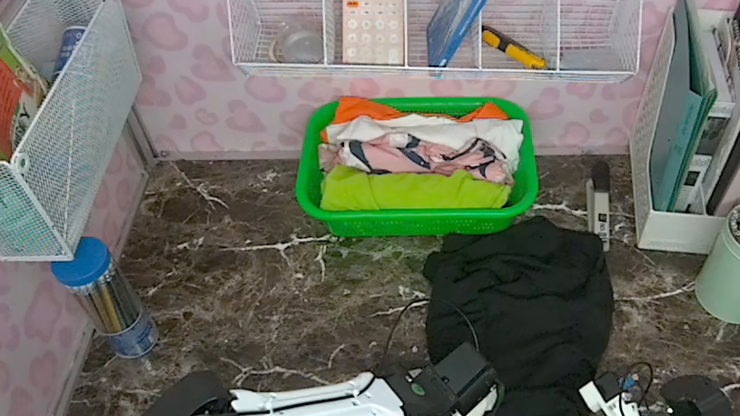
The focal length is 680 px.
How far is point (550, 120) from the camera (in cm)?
121.7
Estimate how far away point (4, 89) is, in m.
0.79
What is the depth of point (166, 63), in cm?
113.3
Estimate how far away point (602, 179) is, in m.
1.14
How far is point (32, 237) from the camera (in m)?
0.79
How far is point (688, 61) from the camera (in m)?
0.91
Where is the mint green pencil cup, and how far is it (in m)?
(736, 285), 0.958 m
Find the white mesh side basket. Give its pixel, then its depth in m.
(32, 205), 0.745 m
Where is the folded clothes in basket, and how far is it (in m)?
(376, 155), 1.061 m
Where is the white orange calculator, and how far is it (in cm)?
(371, 5), 96.4 cm
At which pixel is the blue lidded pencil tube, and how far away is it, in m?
(111, 302), 0.885 m
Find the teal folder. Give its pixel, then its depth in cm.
(686, 108), 88.6 cm
